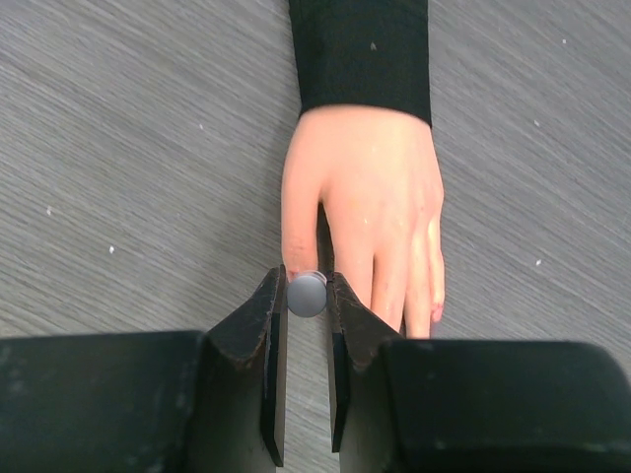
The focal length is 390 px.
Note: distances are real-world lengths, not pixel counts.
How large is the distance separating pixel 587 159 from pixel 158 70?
0.272 metres

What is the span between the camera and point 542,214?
245 millimetres

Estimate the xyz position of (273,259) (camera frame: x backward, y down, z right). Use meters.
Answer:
(-0.208, 0.013, -0.023)

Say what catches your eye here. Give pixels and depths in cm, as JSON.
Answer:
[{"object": "grey brush cap", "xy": [307, 294], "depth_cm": 13.7}, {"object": "desk", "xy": [119, 148], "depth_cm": 19.5}]

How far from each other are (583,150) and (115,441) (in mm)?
306

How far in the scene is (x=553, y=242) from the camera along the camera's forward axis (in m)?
0.245

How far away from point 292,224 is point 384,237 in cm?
4.4

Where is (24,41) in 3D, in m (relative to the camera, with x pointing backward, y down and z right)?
(-0.189, -0.096, -0.145)

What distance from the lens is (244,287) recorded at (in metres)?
0.203

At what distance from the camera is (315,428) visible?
20.6 centimetres

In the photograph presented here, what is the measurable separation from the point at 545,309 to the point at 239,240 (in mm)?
193

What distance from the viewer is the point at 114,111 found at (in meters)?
0.196

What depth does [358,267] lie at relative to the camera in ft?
0.591

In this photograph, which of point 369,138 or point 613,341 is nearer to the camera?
point 369,138

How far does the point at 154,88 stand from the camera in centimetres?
20.1

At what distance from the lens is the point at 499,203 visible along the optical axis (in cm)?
23.9

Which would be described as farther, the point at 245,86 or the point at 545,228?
the point at 545,228
